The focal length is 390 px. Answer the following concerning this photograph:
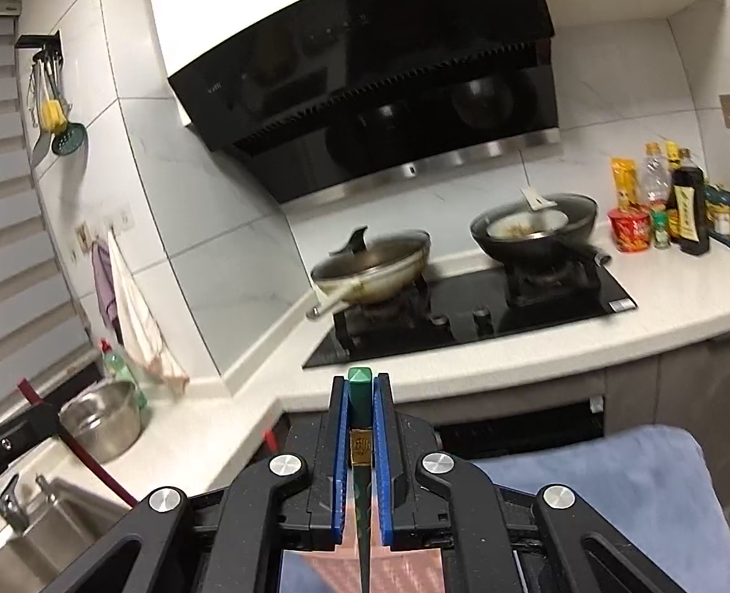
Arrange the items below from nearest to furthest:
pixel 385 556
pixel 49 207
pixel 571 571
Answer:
pixel 571 571
pixel 385 556
pixel 49 207

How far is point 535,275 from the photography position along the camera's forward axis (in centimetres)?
87.7

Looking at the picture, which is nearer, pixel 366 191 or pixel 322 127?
pixel 322 127

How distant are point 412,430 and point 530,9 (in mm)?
862

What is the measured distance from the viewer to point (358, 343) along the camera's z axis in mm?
941

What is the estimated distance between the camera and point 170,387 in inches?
35.53

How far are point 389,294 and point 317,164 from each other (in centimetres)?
45.5

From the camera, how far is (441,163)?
1.060 meters

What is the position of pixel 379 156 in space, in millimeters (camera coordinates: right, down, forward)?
(41, -395, 1058)

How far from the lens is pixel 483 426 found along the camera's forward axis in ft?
2.405

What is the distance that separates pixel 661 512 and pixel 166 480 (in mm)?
795

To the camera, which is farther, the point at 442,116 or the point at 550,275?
the point at 442,116

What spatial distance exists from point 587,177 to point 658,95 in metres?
0.389

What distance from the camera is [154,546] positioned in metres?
0.052

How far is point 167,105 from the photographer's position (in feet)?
2.699

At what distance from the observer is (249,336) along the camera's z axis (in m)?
1.012

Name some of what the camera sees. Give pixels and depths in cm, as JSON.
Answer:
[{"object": "blue-grey mat", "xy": [643, 499], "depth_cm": 34.5}, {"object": "green chopstick", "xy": [360, 405], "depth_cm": 11.4}]

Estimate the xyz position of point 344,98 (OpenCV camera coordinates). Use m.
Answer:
(-0.049, -0.485, 0.870)
